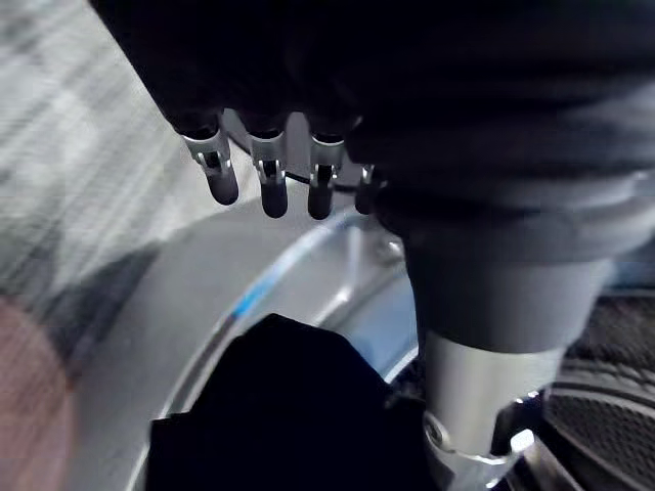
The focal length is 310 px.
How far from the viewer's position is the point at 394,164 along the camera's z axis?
0.06 metres

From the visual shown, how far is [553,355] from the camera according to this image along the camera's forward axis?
7.6 centimetres

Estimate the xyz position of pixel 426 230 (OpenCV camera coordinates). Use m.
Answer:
(0.020, -0.005, 0.067)

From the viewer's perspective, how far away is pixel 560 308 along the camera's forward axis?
0.07 meters

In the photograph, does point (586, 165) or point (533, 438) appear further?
point (533, 438)

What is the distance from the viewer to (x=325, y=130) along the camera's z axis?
9.2 centimetres

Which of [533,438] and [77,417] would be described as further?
[77,417]

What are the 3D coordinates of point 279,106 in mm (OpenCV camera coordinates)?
(-14, -39, 80)

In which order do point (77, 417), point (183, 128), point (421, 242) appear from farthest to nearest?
point (77, 417), point (183, 128), point (421, 242)

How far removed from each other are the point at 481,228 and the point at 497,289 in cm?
1.6

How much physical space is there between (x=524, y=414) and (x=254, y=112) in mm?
110

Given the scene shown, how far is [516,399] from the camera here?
0.269ft

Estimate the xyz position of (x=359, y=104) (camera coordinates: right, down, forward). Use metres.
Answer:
(0.005, -0.031, 0.063)

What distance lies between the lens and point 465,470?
96 mm

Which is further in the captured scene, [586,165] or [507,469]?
[507,469]

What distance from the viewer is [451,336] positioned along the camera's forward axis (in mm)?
81

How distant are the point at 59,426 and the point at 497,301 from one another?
13.45 inches

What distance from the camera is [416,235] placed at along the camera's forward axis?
0.229 feet

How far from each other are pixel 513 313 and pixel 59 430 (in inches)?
13.50

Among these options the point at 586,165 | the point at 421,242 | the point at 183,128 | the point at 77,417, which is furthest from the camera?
the point at 77,417

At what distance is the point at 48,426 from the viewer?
242 mm

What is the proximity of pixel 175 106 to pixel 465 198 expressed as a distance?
0.08m

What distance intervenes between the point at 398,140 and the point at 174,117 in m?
0.08
